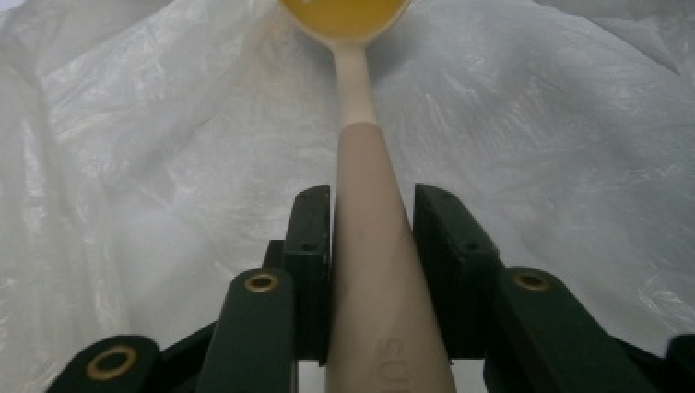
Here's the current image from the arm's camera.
Determine whether the spot at pixel column 476, row 154 is positioned farther from the camera than the beige spoon at column 365, row 251. (yes/no)
Yes.
What's nearer the camera in this picture, the spot at pixel column 13, row 50 or the spot at pixel column 30, row 190?
spot at pixel column 30, row 190
Taking depth into account, what's the distance between the beige spoon at column 365, row 251 and the spot at pixel column 32, row 357, in centimetres?
14.2
How far away from the viewer does the spot at pixel column 622, row 183 sit, in centimetres?
20.1
